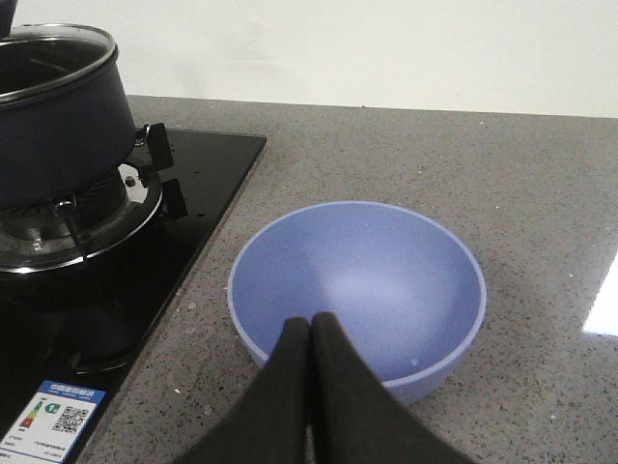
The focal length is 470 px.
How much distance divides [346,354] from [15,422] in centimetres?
28.8

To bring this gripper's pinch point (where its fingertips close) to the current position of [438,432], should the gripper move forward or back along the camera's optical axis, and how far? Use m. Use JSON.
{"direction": "forward", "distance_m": 0.159}

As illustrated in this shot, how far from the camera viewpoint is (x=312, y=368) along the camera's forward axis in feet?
0.300

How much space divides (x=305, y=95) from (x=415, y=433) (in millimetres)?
605

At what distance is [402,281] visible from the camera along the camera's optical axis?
1.097ft

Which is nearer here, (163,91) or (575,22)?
(575,22)

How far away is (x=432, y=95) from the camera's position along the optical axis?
606mm

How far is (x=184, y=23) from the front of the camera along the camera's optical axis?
608mm

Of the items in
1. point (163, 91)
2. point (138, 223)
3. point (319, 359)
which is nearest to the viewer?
point (319, 359)

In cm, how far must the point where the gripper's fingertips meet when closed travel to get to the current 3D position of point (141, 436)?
21.6

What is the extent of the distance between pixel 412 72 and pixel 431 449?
58.3 centimetres

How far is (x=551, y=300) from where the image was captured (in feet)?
1.149

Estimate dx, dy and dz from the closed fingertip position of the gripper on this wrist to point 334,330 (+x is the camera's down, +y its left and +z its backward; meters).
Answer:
(-0.008, -0.004, 0.014)

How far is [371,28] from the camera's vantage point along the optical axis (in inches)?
22.45

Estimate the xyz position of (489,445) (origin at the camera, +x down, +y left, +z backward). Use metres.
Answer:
(0.126, -0.099, -0.269)

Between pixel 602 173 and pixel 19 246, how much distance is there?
54.8 centimetres

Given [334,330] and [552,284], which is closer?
[334,330]

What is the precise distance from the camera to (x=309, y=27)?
1.910 ft

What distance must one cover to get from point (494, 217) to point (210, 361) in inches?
10.90

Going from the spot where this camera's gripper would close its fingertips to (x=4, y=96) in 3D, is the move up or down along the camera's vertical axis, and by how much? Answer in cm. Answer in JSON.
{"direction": "up", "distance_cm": 11.4}

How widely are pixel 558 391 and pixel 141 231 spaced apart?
0.348m

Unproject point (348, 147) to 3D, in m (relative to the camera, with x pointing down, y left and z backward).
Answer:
(-0.086, -0.041, -0.544)

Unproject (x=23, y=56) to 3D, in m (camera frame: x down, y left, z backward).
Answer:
(-0.127, 0.223, -0.367)

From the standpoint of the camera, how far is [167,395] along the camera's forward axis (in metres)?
0.302

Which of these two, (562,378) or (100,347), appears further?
(100,347)

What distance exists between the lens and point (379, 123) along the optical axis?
23.05 inches

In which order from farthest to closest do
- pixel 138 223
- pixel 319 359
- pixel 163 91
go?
1. pixel 163 91
2. pixel 138 223
3. pixel 319 359
